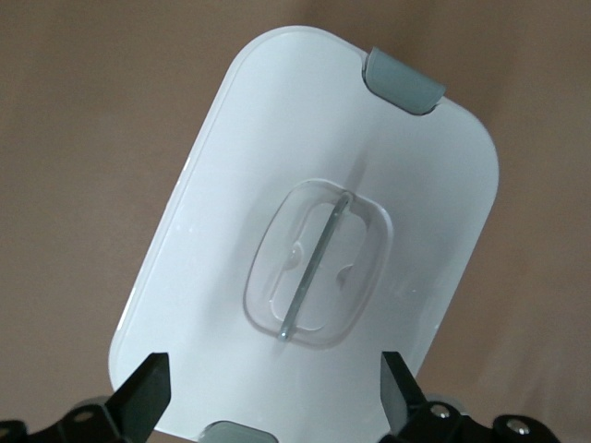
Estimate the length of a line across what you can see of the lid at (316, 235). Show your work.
Physical size ≈ 27.3 cm
Edges: (235, 420), (377, 96)
Size in pixels = √((377 - 235)² + (420 - 96)²) = 354 px
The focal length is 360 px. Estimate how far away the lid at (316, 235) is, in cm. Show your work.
Depth = focal length × physical size / size in pixels = 360 × 27.3 / 354 = 27.8 cm
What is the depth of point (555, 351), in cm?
51.2
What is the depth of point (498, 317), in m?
0.489
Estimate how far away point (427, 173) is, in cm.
27.8
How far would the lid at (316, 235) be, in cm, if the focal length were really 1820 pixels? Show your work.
Depth = focal length × physical size / size in pixels = 1820 × 27.3 / 354 = 140.4 cm
